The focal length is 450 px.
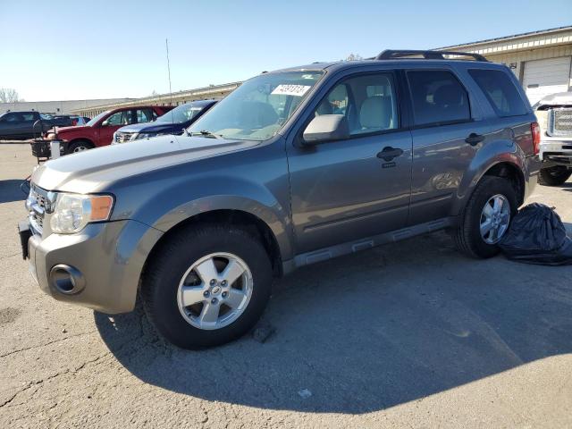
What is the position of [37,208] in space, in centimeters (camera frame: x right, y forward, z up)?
(-160, 290, 4)

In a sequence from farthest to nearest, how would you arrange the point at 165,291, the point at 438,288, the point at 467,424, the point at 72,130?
the point at 72,130
the point at 438,288
the point at 165,291
the point at 467,424

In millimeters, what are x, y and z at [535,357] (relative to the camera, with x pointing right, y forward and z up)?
(1598, 2883, -912)

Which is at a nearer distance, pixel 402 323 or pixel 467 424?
pixel 467 424

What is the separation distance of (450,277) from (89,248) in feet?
10.3

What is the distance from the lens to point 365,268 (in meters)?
4.44

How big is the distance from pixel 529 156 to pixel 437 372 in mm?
3076

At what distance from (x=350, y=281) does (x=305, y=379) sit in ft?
5.19

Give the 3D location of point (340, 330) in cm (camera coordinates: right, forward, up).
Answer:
(39, 325, -83)

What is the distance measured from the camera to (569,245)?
4.50 metres

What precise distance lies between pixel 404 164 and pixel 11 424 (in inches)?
126

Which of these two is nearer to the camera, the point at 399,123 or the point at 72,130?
the point at 399,123

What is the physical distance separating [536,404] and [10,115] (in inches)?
1155

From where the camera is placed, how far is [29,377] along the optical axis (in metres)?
2.72

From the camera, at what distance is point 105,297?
266 cm

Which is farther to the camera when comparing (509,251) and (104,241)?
(509,251)

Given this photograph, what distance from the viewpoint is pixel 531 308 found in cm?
354

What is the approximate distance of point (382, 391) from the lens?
2572 mm

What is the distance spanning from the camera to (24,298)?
3809 mm

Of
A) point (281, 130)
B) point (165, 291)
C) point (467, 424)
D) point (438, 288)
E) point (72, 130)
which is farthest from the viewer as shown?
point (72, 130)

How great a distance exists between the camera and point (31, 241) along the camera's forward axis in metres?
2.83

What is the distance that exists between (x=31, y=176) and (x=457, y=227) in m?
3.77

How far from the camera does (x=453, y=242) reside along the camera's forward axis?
191 inches
